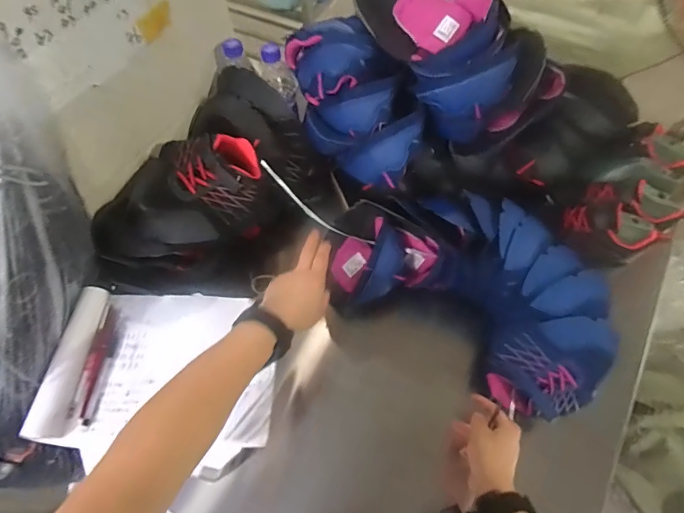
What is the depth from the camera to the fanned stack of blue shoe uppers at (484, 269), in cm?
61.7
